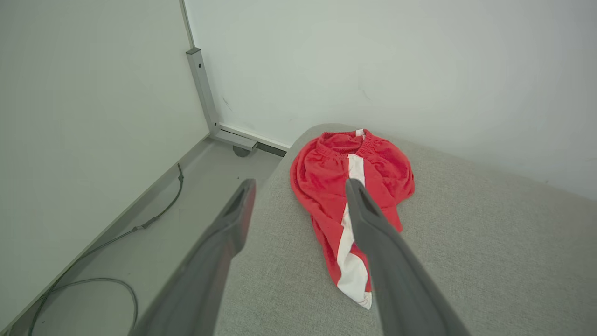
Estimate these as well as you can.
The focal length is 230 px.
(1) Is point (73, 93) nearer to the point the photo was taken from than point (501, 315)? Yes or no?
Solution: No.
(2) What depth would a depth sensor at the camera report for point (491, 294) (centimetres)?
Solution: Around 26.2 centimeters.
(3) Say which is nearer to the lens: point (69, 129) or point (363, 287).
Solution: Point (363, 287).
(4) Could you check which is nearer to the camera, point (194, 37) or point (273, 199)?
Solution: Point (273, 199).
